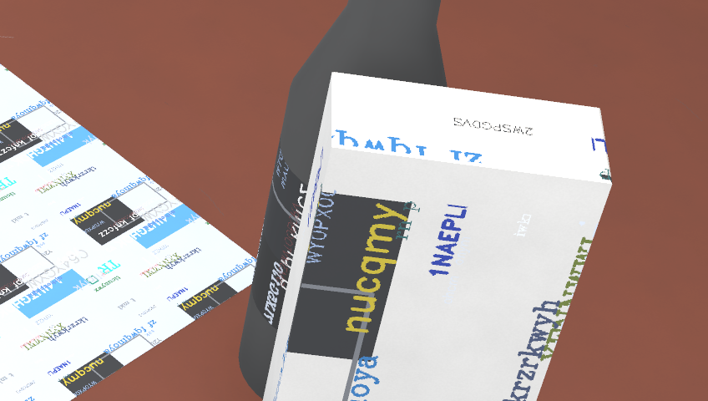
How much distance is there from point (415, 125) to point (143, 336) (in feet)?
0.654

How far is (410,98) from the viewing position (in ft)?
2.098

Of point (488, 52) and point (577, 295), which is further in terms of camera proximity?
point (488, 52)

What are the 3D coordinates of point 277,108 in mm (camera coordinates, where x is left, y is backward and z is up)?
(36, -903, 44)

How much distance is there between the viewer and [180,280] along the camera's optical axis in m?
0.806

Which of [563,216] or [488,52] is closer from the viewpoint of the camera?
[563,216]

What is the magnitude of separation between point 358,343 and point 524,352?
0.059m

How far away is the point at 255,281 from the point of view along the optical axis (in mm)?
745

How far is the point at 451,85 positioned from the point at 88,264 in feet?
0.740

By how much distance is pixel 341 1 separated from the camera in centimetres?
97.6

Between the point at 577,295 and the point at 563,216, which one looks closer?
the point at 563,216

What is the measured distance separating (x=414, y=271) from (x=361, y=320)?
2.9 centimetres

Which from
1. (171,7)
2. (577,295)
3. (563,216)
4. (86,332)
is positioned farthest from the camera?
(171,7)

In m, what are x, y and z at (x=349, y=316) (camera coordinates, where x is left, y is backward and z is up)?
(0.002, -0.666, -0.040)

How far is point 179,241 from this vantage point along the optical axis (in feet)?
2.701

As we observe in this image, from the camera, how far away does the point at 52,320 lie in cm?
77.6

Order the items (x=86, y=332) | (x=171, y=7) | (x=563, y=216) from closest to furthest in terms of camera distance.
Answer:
(x=563, y=216), (x=86, y=332), (x=171, y=7)

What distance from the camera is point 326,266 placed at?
650 mm

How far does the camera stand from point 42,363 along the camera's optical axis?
757 mm

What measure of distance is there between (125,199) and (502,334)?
0.229 meters

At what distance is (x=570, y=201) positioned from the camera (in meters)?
0.631

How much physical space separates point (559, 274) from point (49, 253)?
0.249 metres

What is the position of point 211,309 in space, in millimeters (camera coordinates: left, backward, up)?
(59, -796, -45)
